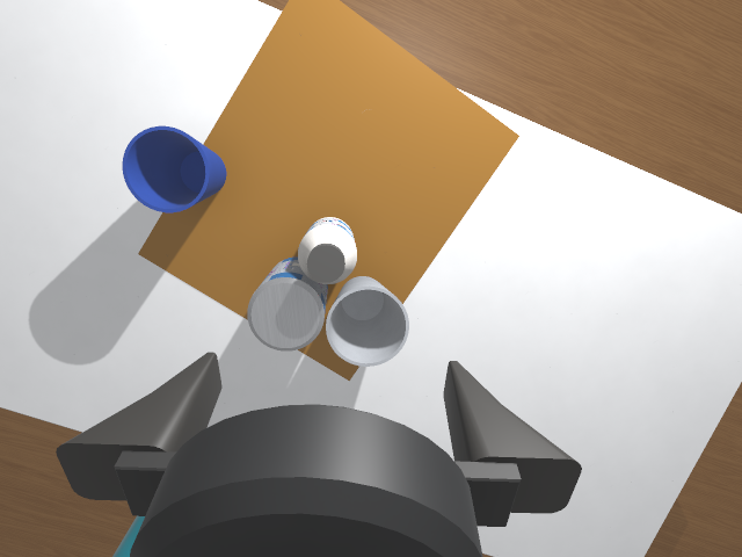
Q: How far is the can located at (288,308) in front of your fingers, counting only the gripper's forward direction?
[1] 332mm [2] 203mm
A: [2] 203mm
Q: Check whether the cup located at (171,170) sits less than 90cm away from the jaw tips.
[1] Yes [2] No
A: [1] Yes
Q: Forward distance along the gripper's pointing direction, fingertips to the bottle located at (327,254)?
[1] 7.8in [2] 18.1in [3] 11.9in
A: [1] 7.8in
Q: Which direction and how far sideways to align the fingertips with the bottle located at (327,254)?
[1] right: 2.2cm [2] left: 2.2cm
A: [2] left: 2.2cm
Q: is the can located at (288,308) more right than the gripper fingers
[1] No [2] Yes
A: [1] No
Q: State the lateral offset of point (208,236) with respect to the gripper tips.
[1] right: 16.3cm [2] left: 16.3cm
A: [2] left: 16.3cm
